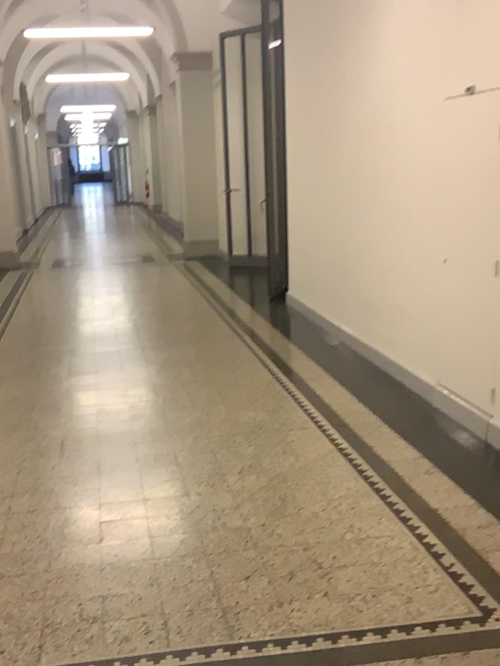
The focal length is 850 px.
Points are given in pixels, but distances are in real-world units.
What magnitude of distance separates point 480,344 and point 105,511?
2.10 metres

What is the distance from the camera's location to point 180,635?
268 cm

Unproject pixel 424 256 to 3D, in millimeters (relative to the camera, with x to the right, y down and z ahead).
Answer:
(1015, -446, 5005)

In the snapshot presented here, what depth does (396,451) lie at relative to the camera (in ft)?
14.0

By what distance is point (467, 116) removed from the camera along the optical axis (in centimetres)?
441

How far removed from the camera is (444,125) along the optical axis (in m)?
4.68

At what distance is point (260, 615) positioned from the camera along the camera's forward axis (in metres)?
2.79

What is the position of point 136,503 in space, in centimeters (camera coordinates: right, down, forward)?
(-50, 75, 371)

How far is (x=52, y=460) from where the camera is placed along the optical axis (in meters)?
4.25

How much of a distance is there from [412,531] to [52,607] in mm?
1428

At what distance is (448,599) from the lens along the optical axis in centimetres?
287

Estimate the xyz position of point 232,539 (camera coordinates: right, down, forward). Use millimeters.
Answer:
(-69, 822, 3354)

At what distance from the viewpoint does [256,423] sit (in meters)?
4.72

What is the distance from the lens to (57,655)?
257 centimetres
